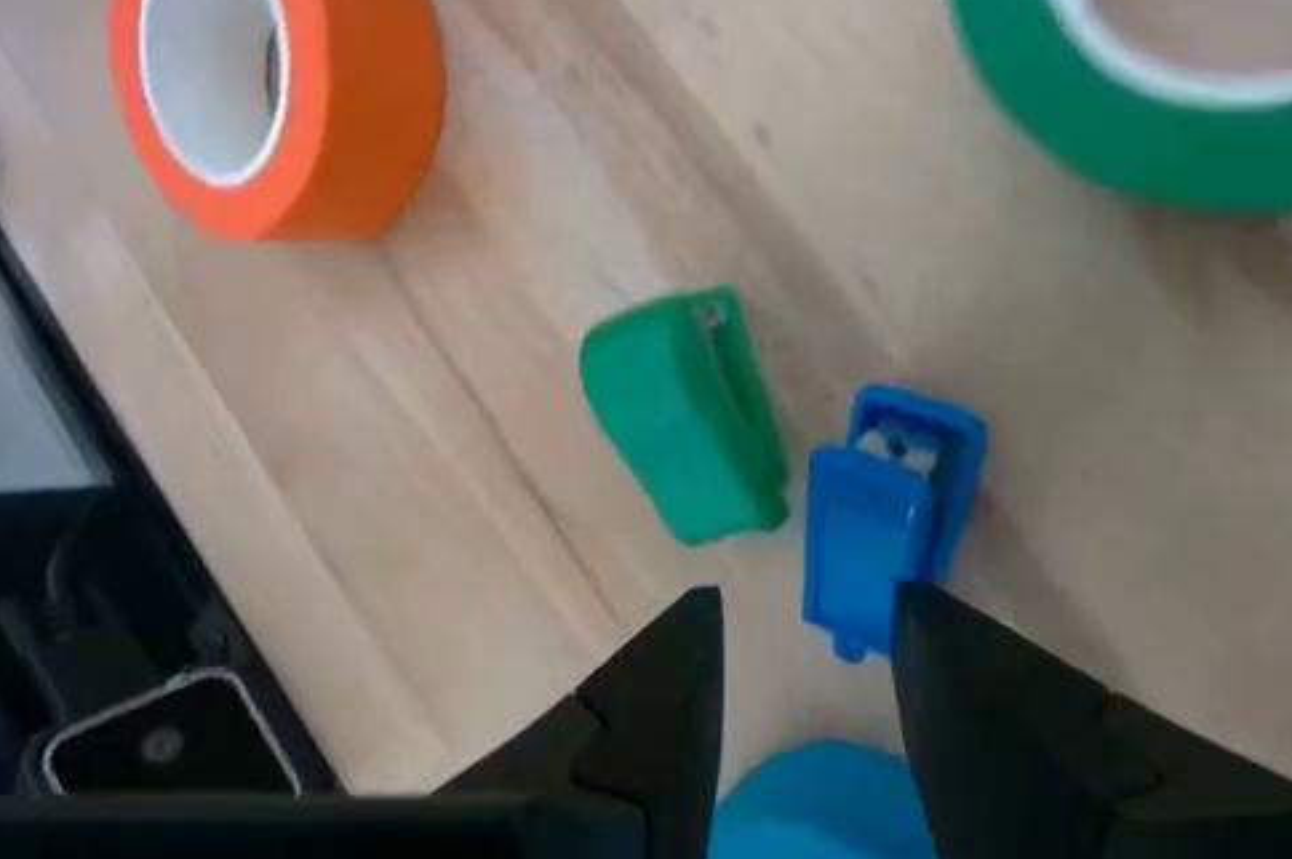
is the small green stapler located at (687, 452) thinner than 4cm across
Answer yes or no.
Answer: yes
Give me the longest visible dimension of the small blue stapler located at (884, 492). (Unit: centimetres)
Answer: 4.1cm
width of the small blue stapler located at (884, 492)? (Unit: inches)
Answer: 0.9in
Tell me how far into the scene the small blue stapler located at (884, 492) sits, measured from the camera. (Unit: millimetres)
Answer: 111mm
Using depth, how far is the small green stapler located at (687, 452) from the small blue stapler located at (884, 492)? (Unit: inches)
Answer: 1.2in
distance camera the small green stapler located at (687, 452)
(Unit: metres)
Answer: 0.128m
